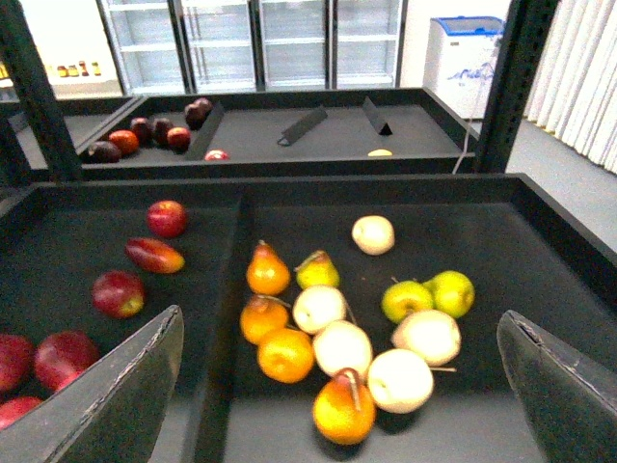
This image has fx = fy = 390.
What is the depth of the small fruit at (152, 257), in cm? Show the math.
True size ≈ 6.2 cm
Endpoints: (147, 270), (161, 241)
Size in the image = sqrt((161 - 147)^2 + (270 - 241)^2) = 32 px
Distance from the camera = focal length * true size / size in the image = 390 * 6.2 / 32 = 75.6 cm
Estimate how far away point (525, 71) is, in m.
0.848
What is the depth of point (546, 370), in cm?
8.1
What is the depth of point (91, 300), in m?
0.696
